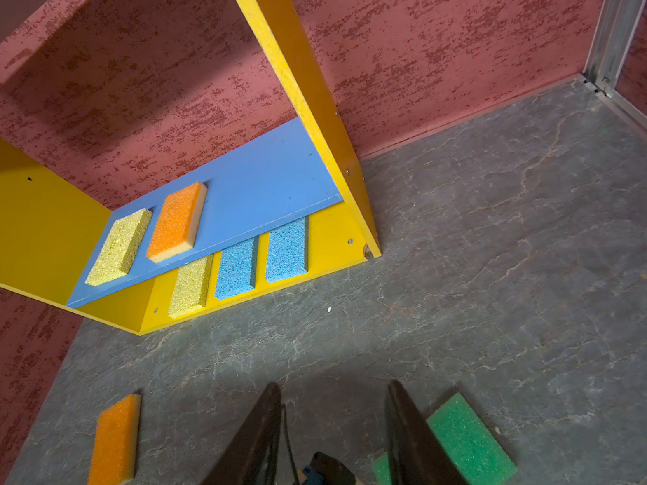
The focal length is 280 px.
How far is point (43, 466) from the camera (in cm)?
49.3
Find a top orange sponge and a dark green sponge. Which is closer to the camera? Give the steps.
Top orange sponge: pixel (172, 237), depth ≈ 38.7 cm
Dark green sponge: pixel (485, 466), depth ≈ 25.1 cm
Depths: 25.1 < 38.7
Closer to the camera: dark green sponge
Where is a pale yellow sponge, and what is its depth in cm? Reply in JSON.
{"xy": [188, 299], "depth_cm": 51.8}
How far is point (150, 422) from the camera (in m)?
0.45
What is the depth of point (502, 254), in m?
0.36
